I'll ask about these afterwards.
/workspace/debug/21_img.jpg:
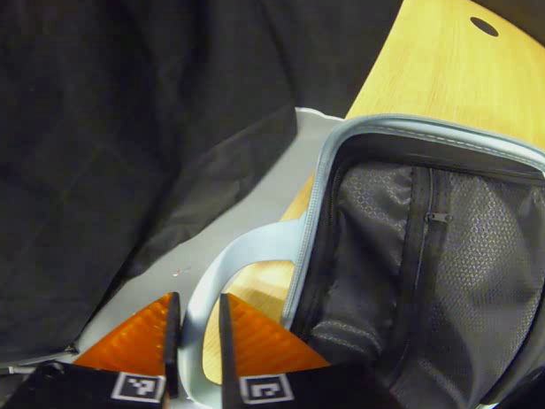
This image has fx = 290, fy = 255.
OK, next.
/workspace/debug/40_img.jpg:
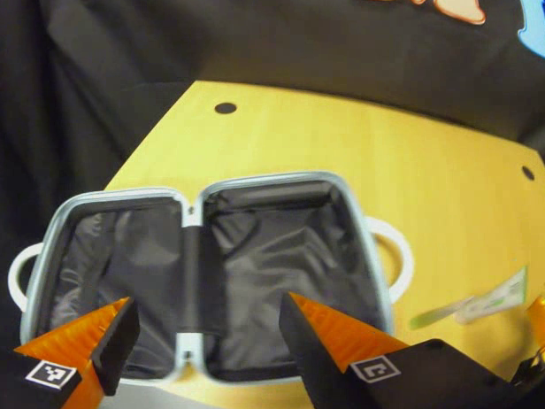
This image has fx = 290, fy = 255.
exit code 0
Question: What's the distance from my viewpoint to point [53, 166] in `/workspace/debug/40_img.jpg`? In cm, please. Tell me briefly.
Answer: Looks like 64.7 cm.

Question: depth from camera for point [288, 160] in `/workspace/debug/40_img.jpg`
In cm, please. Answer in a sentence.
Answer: It's roughly 53.7 cm from the lens.

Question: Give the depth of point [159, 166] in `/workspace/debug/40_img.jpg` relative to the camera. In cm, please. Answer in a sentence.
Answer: It's roughly 51.2 cm from the lens.

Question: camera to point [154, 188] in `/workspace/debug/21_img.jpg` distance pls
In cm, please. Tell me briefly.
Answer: About 63.0 cm.

